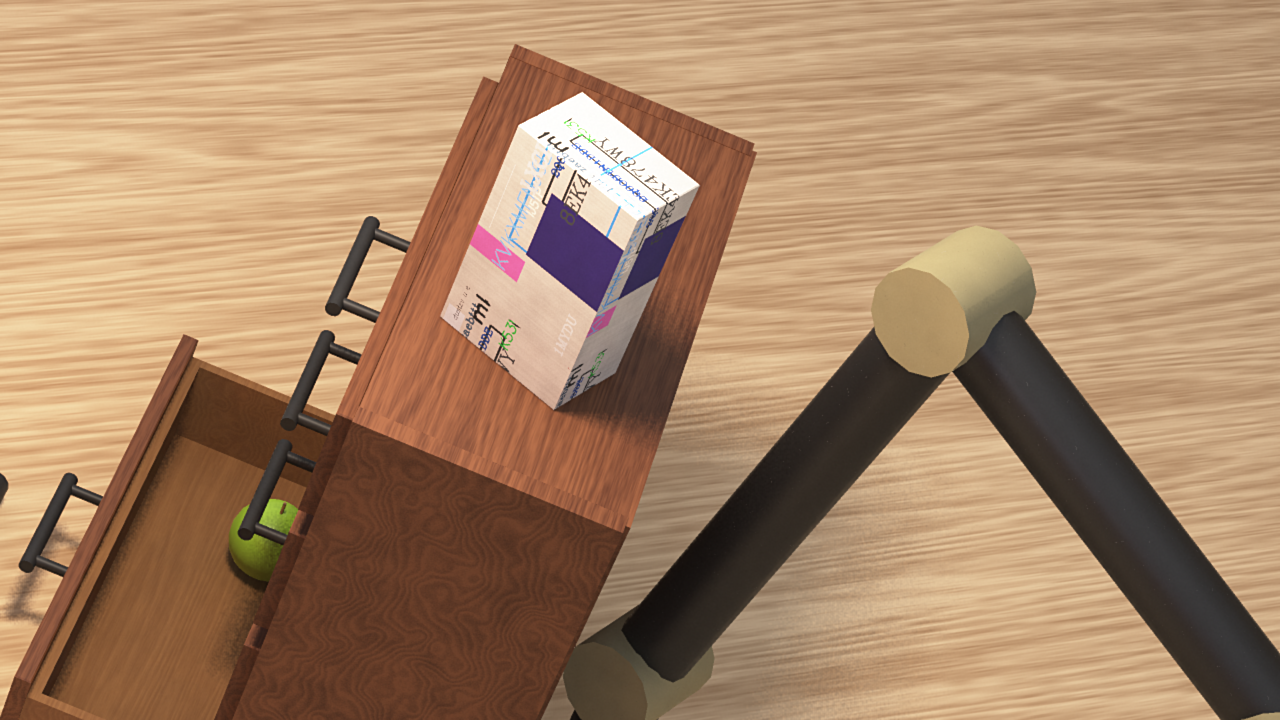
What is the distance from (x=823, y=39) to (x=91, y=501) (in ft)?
3.55

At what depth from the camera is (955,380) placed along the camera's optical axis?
3.67m

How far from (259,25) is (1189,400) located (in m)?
0.85

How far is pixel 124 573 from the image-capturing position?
3.15 metres

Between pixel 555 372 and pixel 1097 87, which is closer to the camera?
pixel 555 372

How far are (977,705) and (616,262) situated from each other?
0.80 m

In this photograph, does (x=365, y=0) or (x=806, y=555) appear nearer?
(x=806, y=555)

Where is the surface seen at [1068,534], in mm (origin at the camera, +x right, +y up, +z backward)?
(347, -141, -3573)

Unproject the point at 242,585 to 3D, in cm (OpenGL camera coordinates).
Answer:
(-28.7, -16.3, -318.4)

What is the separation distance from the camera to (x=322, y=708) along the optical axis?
9.357 feet

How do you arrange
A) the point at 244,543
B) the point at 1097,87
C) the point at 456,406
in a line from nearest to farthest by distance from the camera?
1. the point at 456,406
2. the point at 244,543
3. the point at 1097,87

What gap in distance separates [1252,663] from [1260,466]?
3.140ft

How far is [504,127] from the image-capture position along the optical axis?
9.766 ft

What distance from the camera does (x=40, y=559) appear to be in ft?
10.07

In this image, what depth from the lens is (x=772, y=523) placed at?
289.5cm

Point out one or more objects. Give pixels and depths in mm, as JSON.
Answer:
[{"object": "box", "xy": [568, 249], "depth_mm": 2719}]

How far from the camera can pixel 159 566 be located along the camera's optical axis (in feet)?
10.40

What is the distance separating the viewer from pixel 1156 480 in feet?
12.02
